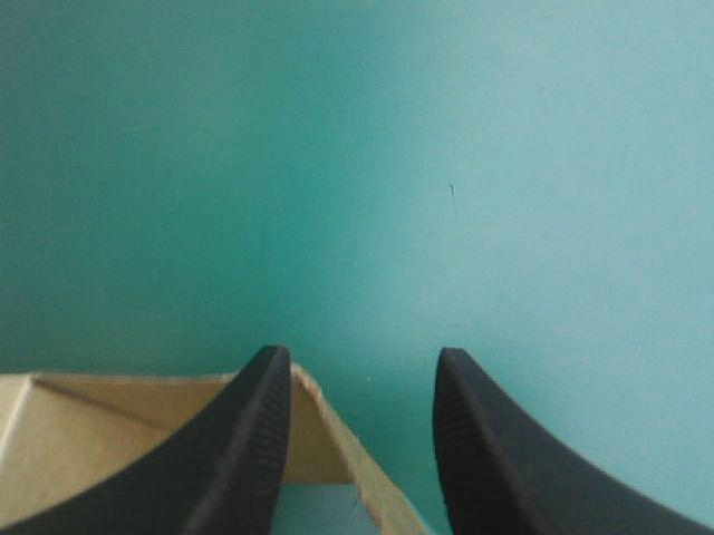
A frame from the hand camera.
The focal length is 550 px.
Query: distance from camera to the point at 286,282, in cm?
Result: It's about 37.7 centimetres away.
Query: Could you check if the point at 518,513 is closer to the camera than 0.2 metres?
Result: Yes.
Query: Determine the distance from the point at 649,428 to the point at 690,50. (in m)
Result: That's roughly 0.235 metres.
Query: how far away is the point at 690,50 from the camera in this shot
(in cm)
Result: About 35.4 centimetres from the camera.
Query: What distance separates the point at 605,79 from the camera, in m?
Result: It's 0.361 metres away.
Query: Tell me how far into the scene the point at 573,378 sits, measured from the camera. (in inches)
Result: Around 12.7 inches.
